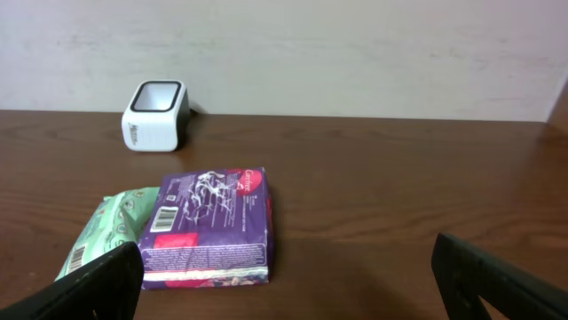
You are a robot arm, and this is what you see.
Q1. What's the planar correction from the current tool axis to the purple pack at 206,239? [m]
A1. 0.065 m left / 0.094 m down

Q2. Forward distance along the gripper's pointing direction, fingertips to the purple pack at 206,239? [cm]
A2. 12.3 cm

